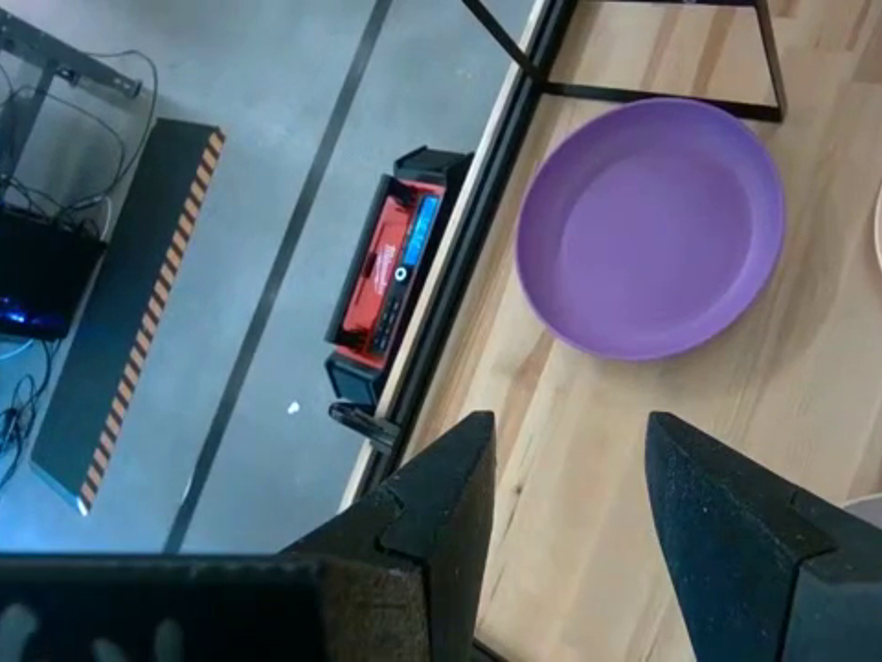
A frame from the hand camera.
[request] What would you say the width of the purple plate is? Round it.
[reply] roughly 8 in
